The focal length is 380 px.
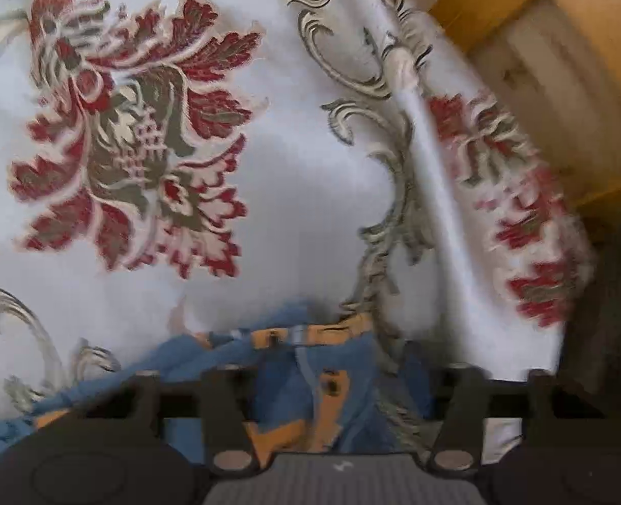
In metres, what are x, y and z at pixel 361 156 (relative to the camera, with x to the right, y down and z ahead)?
(0.021, -0.040, 0.154)

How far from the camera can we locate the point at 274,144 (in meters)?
0.154

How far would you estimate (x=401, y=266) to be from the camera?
0.524 feet

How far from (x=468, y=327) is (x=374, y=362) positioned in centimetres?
4.9

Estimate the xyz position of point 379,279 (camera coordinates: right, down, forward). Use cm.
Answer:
(3.0, 1.2, 16.4)

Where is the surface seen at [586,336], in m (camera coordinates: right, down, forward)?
(0.126, 0.039, 0.137)

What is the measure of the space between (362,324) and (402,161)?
0.073m

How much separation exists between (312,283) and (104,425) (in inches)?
4.54

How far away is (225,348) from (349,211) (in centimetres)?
8.0

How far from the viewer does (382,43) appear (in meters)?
0.151

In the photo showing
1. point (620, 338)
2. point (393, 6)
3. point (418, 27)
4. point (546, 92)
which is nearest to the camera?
point (620, 338)

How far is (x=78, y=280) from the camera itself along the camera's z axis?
0.513 ft

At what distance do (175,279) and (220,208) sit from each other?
4.2 cm

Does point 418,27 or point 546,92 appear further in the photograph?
point 546,92

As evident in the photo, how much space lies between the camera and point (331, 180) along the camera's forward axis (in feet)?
0.512

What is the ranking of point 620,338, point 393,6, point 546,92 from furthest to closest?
point 546,92 → point 393,6 → point 620,338

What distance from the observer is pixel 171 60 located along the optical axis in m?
0.152

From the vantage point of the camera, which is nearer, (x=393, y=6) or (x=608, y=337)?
(x=608, y=337)

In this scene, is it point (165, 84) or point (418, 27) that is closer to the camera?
point (165, 84)

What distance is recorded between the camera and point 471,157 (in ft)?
0.533

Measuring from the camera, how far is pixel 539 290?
0.137 m

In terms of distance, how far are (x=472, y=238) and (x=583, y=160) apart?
171mm

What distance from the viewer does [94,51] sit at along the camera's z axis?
0.492ft
